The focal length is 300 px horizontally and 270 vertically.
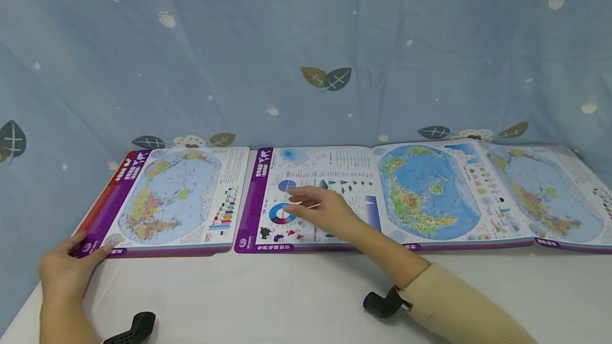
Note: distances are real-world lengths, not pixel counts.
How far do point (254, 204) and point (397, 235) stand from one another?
0.264m

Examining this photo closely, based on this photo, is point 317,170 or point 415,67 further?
point 317,170

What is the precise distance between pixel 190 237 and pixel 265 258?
0.139 metres

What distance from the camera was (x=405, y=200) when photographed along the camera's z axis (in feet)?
1.786

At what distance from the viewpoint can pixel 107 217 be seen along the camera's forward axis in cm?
56.0

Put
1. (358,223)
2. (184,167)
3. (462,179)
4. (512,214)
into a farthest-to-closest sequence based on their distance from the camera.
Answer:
(184,167)
(462,179)
(512,214)
(358,223)

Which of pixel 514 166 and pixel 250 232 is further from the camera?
pixel 514 166

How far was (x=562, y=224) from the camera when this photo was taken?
0.498m

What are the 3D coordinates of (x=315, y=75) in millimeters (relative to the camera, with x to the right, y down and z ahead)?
(18, -190, 526)

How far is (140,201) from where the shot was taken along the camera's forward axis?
583 mm

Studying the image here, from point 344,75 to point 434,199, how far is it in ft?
0.980

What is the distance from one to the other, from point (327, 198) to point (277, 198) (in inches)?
6.60

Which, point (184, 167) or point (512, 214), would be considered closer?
point (512, 214)

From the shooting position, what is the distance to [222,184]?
607 millimetres

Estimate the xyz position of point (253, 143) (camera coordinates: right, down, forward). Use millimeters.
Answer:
(-118, -72, 677)

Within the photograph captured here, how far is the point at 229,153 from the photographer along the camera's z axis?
0.674m

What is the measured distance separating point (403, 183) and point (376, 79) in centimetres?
22.3

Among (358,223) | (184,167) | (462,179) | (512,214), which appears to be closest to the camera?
(358,223)

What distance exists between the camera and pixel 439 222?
1.649 ft

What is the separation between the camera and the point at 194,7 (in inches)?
17.62

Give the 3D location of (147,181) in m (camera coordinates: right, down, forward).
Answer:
(-0.322, 0.020, 0.622)

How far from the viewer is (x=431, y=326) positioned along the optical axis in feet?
1.159

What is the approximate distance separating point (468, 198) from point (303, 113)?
1.175 ft
